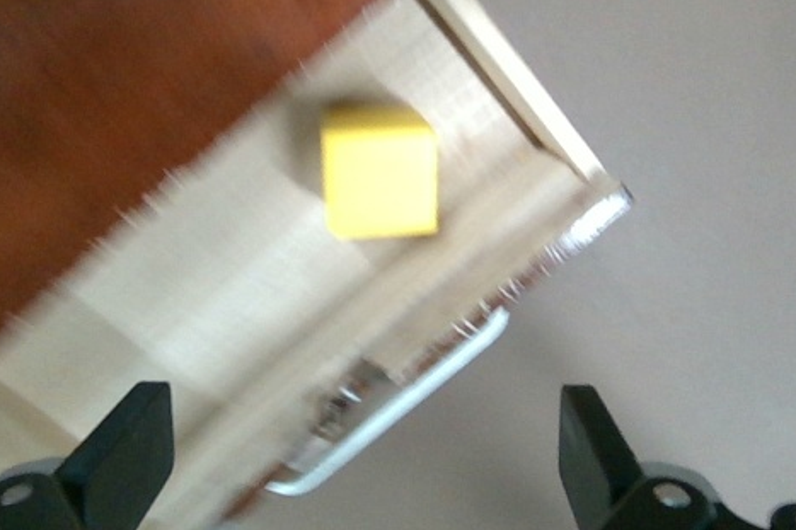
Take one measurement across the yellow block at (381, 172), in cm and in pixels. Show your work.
True size ~ 5.2 cm
Edges: (323, 172), (437, 172)
Size in pixels = 437 - 323 = 114 px
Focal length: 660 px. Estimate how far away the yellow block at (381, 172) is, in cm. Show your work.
Distance from the camera = focal length * true size / size in pixels = 660 * 5.2 / 114 = 30.1 cm
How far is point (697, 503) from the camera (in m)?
0.102
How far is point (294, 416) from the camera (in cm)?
33.4
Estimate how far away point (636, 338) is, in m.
0.534
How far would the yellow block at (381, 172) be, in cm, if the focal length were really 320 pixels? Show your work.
Distance from the camera = focal length * true size / size in pixels = 320 * 5.2 / 114 = 14.6 cm
